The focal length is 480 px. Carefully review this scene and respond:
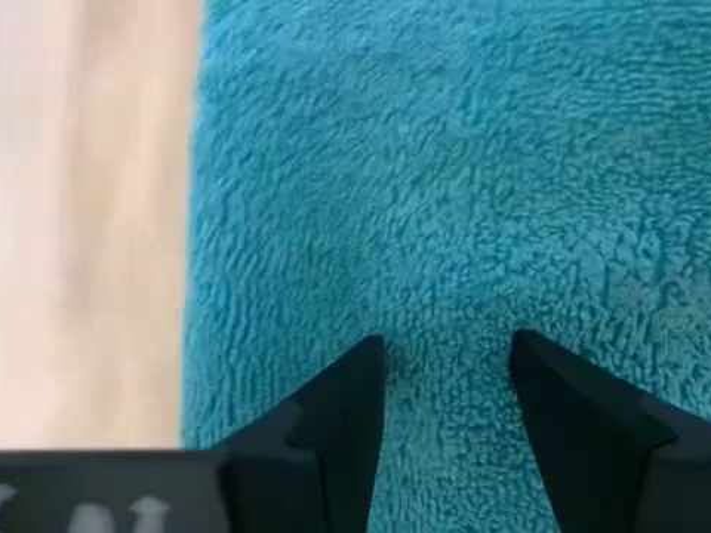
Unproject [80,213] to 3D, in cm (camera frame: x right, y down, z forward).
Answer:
(-7.3, -1.4, 13.6)

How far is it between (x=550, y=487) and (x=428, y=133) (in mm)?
75

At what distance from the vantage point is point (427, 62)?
10.4cm

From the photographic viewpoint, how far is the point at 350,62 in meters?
0.109

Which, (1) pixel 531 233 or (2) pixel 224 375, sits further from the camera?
(2) pixel 224 375

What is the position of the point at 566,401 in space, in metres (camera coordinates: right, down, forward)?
(0.034, 0.022, 0.075)

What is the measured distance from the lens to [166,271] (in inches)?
5.06

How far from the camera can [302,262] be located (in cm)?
11.6

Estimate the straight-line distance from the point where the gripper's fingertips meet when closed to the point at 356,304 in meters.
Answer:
0.024

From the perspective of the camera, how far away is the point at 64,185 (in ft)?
0.448

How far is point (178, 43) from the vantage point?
0.123 m

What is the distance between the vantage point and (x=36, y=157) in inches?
5.47

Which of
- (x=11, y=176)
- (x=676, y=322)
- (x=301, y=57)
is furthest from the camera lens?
(x=11, y=176)

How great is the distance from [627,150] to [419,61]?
4.8cm

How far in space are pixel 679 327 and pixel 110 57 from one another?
0.492 feet

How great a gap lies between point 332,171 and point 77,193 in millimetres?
73

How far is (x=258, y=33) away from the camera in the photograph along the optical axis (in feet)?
0.380

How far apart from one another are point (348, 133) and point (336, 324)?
4.4 cm

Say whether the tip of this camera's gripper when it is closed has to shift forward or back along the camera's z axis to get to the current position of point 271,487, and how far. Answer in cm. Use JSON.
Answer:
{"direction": "back", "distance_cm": 6.5}

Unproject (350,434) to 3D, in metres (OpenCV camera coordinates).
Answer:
(-0.001, 0.024, 0.070)

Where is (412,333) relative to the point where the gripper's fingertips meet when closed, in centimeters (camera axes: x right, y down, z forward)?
(-0.8, -0.5, 0.1)

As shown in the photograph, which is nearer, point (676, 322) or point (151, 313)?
point (676, 322)

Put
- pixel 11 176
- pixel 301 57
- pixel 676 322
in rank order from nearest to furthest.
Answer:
1. pixel 676 322
2. pixel 301 57
3. pixel 11 176

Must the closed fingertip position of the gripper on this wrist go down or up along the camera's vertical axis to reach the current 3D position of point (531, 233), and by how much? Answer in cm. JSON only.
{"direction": "up", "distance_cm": 2.7}

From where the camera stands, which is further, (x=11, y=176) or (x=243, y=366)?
(x=11, y=176)

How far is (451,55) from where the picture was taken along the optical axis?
103 mm

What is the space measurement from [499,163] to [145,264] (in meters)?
0.093
